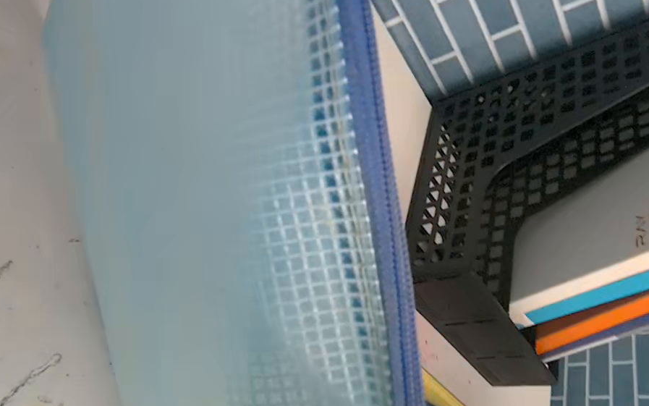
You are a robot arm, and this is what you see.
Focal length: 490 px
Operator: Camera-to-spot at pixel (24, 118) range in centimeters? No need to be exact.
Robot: Approximately 28 centimetres.
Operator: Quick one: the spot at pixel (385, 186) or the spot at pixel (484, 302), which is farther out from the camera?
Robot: The spot at pixel (484, 302) lies farther out.
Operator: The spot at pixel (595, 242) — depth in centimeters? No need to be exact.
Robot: The camera is 43 centimetres from the spot at pixel (595, 242).
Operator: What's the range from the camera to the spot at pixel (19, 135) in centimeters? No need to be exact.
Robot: Looks like 27 centimetres.
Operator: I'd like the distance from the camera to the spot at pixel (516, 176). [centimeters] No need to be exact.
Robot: It's 54 centimetres away.
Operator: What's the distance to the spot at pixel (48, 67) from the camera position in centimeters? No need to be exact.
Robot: Maybe 28 centimetres.
